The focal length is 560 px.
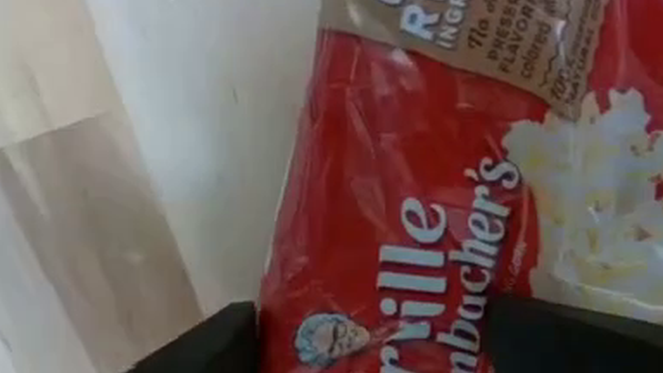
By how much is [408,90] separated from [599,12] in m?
0.036

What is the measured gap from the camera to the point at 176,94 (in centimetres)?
11.2

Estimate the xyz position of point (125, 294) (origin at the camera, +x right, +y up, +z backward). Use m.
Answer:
(-0.045, -0.023, -0.119)

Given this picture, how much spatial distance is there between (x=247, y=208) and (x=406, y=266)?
36mm

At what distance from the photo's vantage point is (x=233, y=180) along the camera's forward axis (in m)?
0.115

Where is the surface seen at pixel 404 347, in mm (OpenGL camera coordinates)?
(13, -29, -99)

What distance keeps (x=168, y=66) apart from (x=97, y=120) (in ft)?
0.060

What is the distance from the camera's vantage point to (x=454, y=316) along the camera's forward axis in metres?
0.099

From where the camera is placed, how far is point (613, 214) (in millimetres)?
100

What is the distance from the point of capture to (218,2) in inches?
4.29

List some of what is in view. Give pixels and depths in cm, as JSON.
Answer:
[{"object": "red bag", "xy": [489, 256], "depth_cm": 10.0}]

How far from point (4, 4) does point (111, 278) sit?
0.058 meters

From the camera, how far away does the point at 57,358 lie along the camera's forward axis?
0.397ft

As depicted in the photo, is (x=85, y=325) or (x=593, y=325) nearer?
(x=593, y=325)

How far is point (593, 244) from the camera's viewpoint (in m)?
0.100

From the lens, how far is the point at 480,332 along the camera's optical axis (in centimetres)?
10.0

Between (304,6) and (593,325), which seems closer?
(593,325)

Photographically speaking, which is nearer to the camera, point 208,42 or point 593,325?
point 593,325
